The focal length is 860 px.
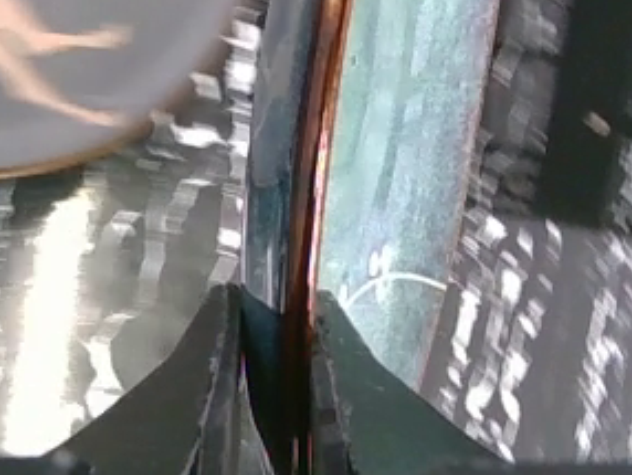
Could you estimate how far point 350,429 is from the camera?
86 mm

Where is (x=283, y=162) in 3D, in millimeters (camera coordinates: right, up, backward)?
(-4, 10, -113)

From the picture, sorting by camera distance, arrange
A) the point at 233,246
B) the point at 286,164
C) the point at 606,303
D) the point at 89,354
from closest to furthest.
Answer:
the point at 286,164, the point at 89,354, the point at 233,246, the point at 606,303

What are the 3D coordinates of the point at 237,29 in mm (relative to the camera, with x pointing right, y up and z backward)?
(-32, 86, -351)

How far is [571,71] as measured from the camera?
1.640ft

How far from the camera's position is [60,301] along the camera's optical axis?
0.316 meters

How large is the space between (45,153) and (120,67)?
0.131 feet

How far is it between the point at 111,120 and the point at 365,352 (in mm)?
194

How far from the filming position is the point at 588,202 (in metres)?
0.489

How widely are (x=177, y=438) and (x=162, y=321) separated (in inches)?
10.86

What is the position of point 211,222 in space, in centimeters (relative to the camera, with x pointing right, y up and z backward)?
(-4.4, 0.7, -36.3)

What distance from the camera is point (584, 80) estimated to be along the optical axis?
1.618 feet

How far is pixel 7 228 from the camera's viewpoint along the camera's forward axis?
0.294 m

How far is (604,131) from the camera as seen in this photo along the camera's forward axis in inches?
19.09

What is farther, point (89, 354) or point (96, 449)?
point (89, 354)

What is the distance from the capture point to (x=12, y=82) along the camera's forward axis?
0.850 ft

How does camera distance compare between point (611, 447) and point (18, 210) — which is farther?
point (611, 447)

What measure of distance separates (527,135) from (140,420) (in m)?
0.485

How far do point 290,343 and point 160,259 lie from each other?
0.236 m

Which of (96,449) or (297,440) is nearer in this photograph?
(96,449)

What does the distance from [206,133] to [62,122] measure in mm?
90

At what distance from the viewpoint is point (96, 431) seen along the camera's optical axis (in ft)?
0.264

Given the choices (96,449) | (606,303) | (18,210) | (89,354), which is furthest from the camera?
(606,303)
